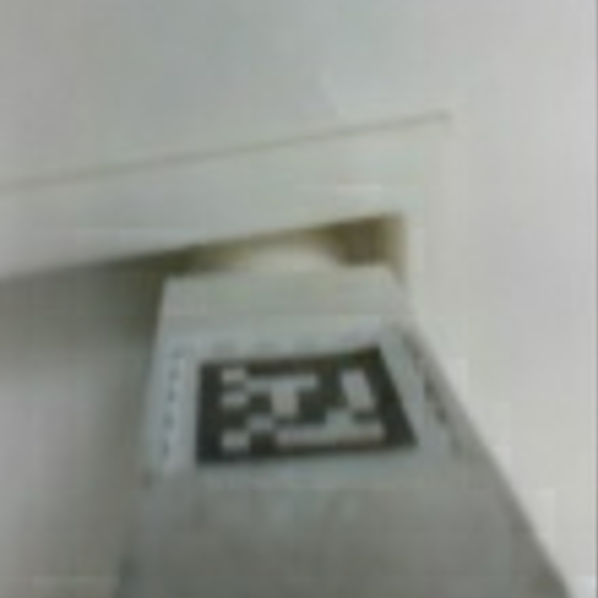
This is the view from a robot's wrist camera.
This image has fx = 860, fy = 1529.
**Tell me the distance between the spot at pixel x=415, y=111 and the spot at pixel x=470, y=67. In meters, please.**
0.008 meters

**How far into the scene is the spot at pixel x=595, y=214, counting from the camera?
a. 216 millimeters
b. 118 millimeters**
b

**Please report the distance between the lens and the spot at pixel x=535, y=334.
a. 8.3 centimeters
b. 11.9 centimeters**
b

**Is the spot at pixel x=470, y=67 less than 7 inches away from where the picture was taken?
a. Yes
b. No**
a

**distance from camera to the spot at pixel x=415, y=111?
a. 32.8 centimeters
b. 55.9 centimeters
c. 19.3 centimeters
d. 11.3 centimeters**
d

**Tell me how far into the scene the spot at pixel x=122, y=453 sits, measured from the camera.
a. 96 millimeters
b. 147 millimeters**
b

